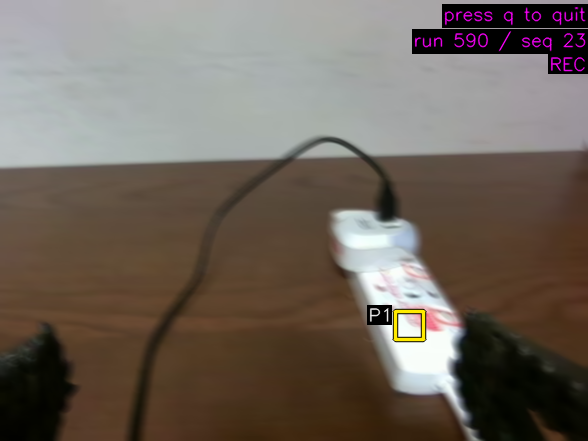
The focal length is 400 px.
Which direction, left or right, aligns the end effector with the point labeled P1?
right
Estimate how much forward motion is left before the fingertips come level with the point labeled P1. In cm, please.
16.0 cm
